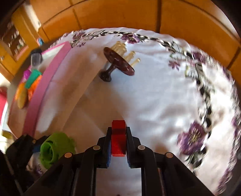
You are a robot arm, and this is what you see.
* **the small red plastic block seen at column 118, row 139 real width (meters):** 0.017
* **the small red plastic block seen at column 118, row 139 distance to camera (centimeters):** 9.6
